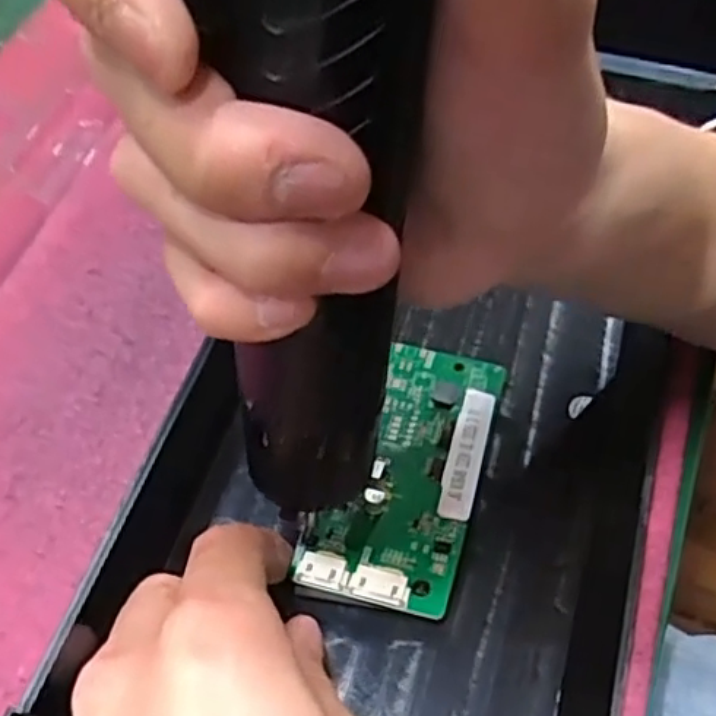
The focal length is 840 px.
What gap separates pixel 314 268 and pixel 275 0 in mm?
40

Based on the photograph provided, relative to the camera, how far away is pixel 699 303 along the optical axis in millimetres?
235

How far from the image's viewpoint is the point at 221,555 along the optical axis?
191 mm

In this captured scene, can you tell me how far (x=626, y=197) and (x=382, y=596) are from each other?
12.4cm

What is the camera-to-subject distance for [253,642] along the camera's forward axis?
161 mm

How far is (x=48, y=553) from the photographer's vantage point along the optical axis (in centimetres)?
25.9

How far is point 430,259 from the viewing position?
0.186m

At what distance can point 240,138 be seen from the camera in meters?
0.131

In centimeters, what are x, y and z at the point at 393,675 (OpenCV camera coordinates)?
(1.0, 9.1, 22.8)

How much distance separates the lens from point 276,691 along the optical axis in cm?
15.5

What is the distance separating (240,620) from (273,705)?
19 millimetres

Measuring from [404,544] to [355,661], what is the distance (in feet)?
0.124

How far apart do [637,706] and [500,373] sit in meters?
0.117

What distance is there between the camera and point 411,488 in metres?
0.259

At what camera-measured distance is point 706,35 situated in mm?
384

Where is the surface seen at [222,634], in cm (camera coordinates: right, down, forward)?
(-2.6, 5.5, 16.0)

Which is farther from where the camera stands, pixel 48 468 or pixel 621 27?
pixel 621 27

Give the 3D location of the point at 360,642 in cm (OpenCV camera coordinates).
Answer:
(0.1, 8.4, 23.5)
